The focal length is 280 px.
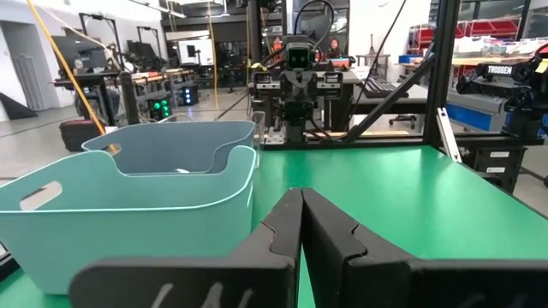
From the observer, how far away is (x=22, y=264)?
0.970 ft

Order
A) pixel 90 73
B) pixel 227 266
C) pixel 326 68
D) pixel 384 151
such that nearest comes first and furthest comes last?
1. pixel 227 266
2. pixel 326 68
3. pixel 384 151
4. pixel 90 73

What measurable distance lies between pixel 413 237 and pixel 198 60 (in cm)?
502.6

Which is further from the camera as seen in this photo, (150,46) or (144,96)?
(150,46)

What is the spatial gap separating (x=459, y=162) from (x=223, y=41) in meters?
4.703

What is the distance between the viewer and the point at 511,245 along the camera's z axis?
0.374 m

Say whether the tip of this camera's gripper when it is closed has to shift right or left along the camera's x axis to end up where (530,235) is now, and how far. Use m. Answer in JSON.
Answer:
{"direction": "right", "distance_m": 0.352}

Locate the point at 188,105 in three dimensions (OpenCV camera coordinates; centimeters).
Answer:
(-148.4, -86.1, 469.2)

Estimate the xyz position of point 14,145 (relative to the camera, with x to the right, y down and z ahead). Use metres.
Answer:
(-3.427, -0.138, 3.595)

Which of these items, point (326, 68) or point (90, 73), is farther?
point (90, 73)

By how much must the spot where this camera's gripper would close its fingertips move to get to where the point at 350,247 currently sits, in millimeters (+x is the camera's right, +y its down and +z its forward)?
(7, 1, -48)

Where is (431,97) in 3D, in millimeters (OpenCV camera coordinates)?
(429, -161, 759)

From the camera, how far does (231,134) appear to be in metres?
0.585

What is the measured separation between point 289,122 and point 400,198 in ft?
1.187

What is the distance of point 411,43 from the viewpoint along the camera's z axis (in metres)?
4.105

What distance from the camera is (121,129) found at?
1.796 ft

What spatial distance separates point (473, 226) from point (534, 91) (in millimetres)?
571

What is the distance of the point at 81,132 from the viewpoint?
135.40 inches

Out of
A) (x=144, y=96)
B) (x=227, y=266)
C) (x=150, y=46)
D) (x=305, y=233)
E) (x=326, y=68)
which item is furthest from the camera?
(x=150, y=46)

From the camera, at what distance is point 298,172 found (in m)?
0.642

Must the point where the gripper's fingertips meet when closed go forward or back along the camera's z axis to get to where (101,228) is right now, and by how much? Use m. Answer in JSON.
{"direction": "forward", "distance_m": 0.154}

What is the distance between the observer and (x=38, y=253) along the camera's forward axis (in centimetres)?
28.4

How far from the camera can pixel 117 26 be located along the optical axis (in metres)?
4.483

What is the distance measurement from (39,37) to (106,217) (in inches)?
246.03

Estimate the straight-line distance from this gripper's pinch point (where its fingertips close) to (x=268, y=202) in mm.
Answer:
418

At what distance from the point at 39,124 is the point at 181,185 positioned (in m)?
5.516

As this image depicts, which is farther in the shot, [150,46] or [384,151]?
[150,46]
